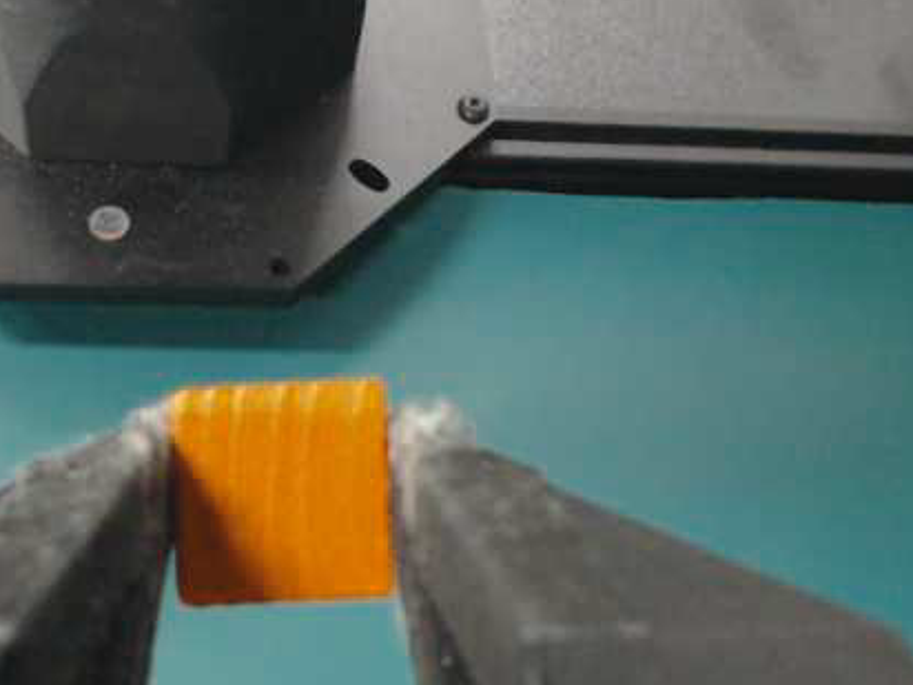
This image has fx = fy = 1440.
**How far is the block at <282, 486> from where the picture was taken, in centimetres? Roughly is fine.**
Around 14 centimetres.

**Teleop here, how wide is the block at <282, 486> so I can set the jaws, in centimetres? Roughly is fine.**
Somewhere near 2 centimetres.

